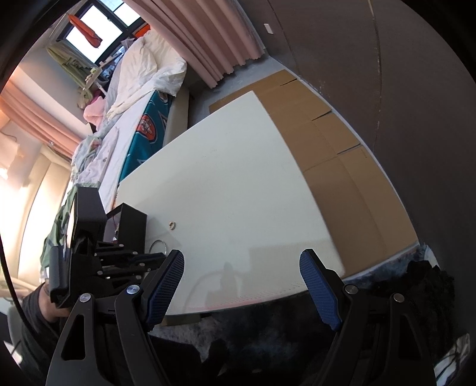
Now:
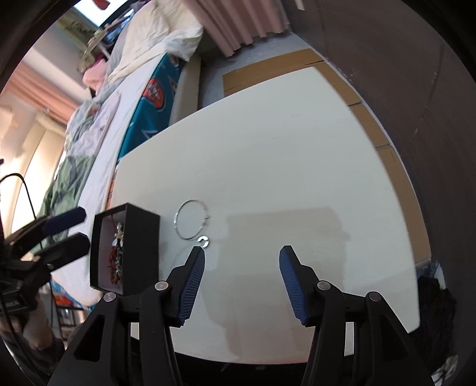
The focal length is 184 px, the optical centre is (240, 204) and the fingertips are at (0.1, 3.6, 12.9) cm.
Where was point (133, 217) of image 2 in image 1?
[127, 215]
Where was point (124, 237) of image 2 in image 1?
[118, 231]
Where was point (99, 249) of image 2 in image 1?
[102, 244]
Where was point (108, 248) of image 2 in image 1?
[110, 241]
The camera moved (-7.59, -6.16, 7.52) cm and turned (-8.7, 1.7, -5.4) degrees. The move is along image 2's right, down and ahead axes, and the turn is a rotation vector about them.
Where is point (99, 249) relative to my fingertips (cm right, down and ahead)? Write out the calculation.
Match in image 1: (102, 244)
Lens distortion: too large to triangulate
Estimated depth ≈ 21.8 cm
Right of the camera ≈ -22.1 cm
Down from the camera ≈ 7.1 cm
From the fingertips = (right, down, depth) − fingertips = (-22.1, 7.1, 21.8) − (0.1, 3.6, 12.9) = (-22.2, 3.5, 8.9) cm
If I closed now, would that point be between the fingertips? no
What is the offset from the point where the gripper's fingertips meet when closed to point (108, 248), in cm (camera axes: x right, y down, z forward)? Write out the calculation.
Match in image 1: (110, 241)
Lens distortion: noticeable, but triangulation still works here
Corrected for the turn = (110, 241) rotated by (8.7, -1.7, 5.4) degrees = (102, 200)
Shift in y = 200 − 248 = -48 px
Pixels from centre = 200 − 204 = -4 px
Depth = (focal length × move down − pixels from centre × move ahead) / shift = (184 × (-6.16) − (-4) × 7.52) / (-48) = (-1133.44 − (-30.08)) / (-48) = -1103.36 / (-48) = 23.0 cm
Right of the camera ≈ -21.0 cm
Down from the camera ≈ 6.9 cm
From the fingertips = (right, down, depth) − fingertips = (-21.0, 6.9, 23.0) − (0.1, 3.6, 12.9) = (-21.1, 3.3, 10.1) cm
If I closed now, would that point be between the fingertips? no
